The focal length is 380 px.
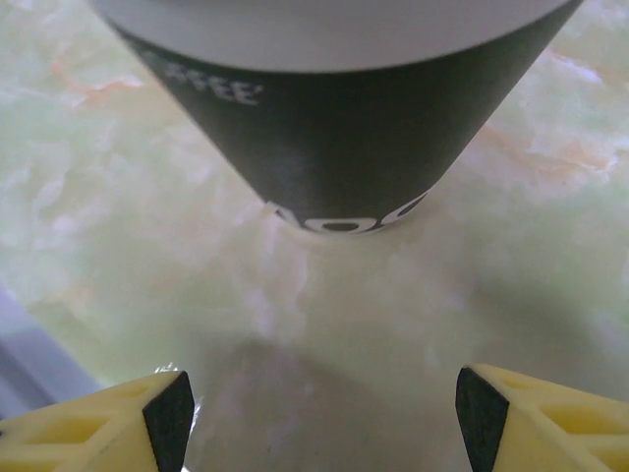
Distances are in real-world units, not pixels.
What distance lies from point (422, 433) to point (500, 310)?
4.4 centimetres

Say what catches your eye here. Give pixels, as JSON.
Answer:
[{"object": "cup", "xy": [339, 127]}]

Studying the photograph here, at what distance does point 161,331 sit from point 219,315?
20 millimetres

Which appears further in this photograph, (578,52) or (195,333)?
(578,52)

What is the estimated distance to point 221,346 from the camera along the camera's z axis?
0.12 metres

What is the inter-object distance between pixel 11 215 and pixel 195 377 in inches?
3.73

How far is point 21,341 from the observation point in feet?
0.42

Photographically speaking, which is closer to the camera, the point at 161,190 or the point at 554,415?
the point at 554,415

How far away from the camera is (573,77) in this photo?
142 mm

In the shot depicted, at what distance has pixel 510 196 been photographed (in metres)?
0.13

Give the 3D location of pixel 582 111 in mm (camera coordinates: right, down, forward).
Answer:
(96, -45, 137)

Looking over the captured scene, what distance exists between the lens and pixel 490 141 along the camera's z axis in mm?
136

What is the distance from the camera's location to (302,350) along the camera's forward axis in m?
0.12

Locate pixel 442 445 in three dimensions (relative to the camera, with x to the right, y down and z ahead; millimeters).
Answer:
(36, 60, 109)

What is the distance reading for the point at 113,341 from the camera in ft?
0.41

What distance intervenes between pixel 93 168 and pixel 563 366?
174 mm

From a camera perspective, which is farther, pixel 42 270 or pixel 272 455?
pixel 42 270

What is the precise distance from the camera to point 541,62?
0.14 metres
